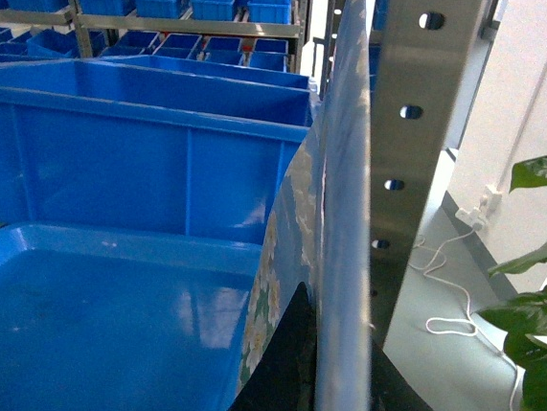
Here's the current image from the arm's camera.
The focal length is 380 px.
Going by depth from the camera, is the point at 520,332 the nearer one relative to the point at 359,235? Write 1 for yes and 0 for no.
0

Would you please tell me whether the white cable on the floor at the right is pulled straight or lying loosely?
The white cable is lying loosely in curves on the floor.

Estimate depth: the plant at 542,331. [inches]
35.7 in

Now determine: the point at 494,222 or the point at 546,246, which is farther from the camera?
The point at 494,222

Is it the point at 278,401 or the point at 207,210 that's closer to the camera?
The point at 278,401

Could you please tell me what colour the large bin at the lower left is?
The large bin at the lower left is blue.

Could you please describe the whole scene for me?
Large plastic bins fill the left side, with racks holding rows of smaller bins behind them. A metal post with holes stands near the middle, partly hidden by a blurry, shiny object close to the camera. On the right there are green leaves, a pale wall and a cable on a grey floor.

